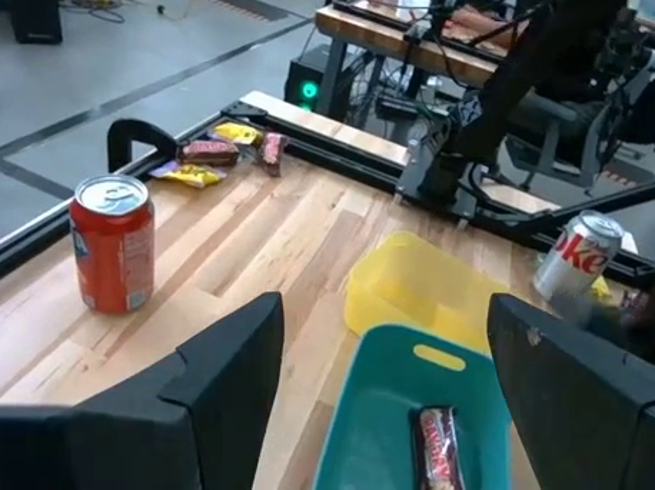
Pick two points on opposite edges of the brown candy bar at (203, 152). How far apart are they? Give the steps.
Actual span ≈ 7.9 cm
Edges: (180, 152), (238, 152)
Span in pixels = 238 − 180 = 58 px
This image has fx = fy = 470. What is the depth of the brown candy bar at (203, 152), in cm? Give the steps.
Distance from the camera = focal length × actual span ÷ span in pixels = 470 × 7.9 ÷ 58 = 64.0 cm
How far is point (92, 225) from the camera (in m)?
0.369
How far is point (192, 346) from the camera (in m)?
0.076
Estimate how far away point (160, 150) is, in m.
0.644
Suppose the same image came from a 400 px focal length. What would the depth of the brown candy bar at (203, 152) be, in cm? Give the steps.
Distance from the camera = focal length × actual span ÷ span in pixels = 400 × 7.9 ÷ 58 = 54.5 cm
